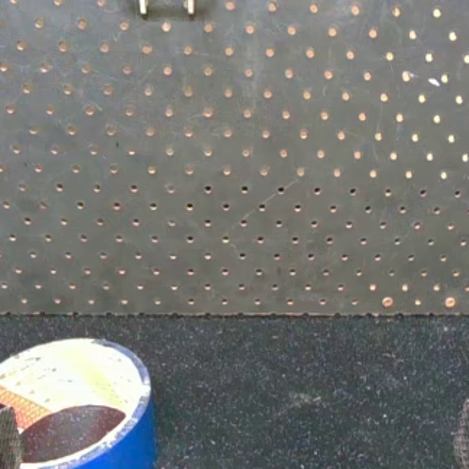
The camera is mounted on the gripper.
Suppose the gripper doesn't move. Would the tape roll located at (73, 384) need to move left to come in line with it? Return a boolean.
False
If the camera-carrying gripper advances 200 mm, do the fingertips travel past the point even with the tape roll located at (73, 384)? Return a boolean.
True
